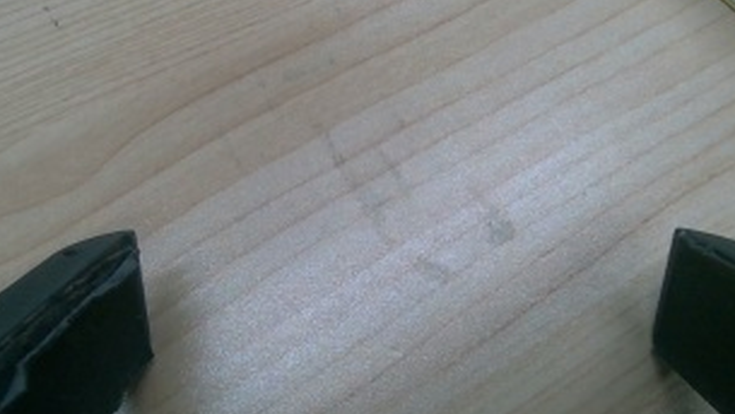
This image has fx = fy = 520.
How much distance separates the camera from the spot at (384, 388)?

I'd estimate 9.5 cm.

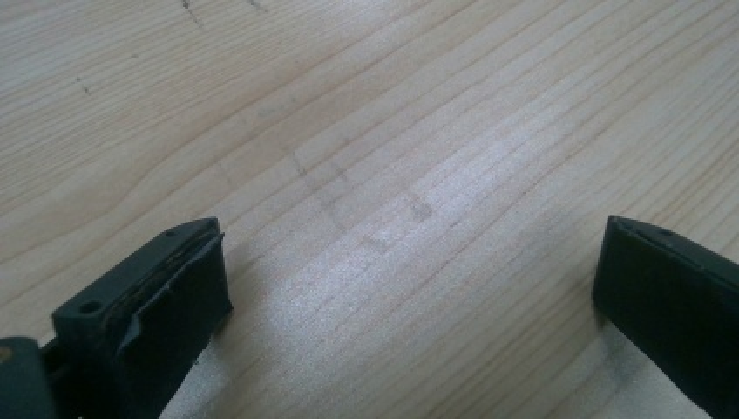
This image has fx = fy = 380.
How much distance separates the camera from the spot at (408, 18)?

I'd estimate 13.4 cm.

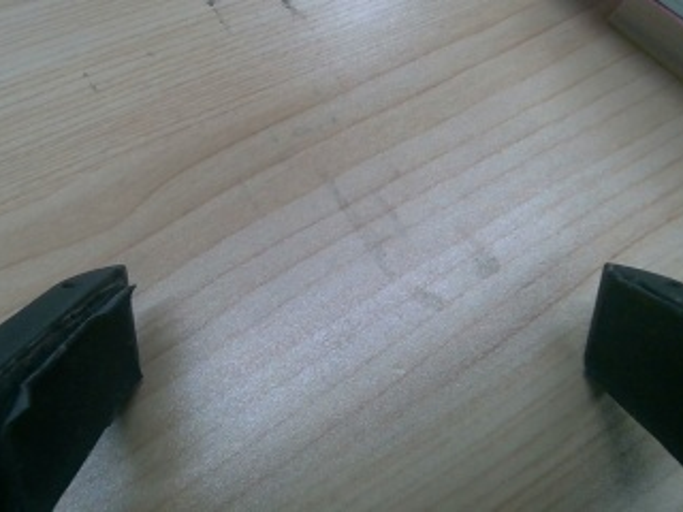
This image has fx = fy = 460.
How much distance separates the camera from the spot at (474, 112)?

I'd estimate 12.8 cm.

